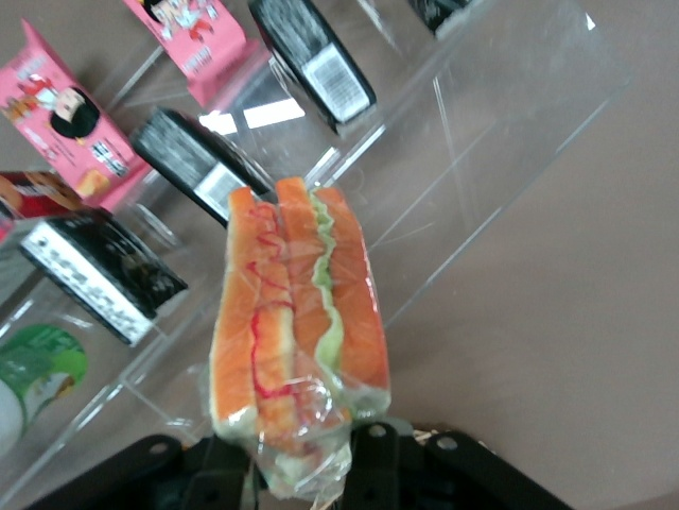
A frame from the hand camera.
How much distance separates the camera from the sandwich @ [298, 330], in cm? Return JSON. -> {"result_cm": 11.9}
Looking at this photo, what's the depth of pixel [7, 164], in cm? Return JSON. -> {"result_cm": 32.6}
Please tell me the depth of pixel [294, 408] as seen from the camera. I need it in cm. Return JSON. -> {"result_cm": 10.6}
